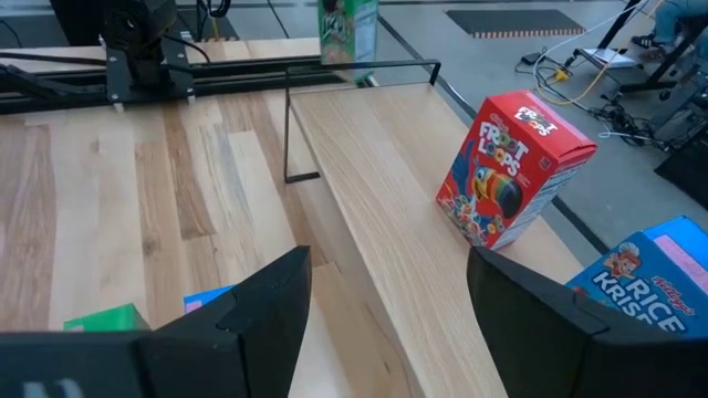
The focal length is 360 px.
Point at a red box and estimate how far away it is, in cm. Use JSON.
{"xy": [524, 150], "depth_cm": 24.3}
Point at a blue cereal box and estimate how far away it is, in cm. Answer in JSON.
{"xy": [647, 280], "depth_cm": 19.5}
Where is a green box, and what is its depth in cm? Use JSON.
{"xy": [347, 17], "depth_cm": 45.1}
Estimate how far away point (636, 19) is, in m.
3.423
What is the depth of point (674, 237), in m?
0.193
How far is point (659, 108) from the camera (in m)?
2.621
